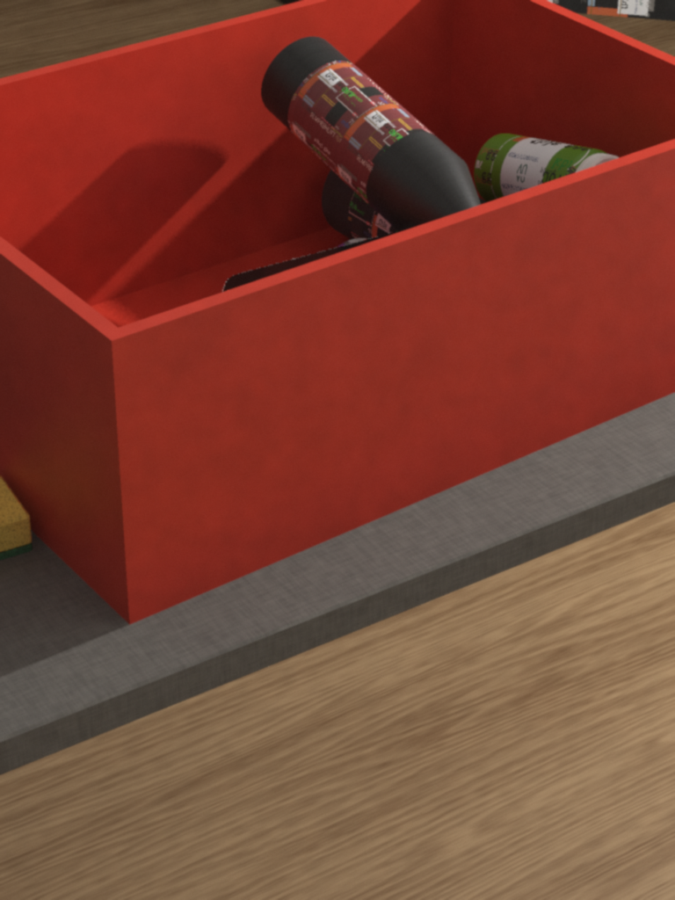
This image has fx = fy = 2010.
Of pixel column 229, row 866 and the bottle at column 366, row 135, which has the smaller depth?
I'd say the bottle at column 366, row 135.
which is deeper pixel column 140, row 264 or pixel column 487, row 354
Pixel column 140, row 264 is farther.
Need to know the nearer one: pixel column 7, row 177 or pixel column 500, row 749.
Pixel column 7, row 177.
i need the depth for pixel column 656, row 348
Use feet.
Estimated at 5.1 ft.
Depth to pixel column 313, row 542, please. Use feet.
Maybe 4.7 ft.
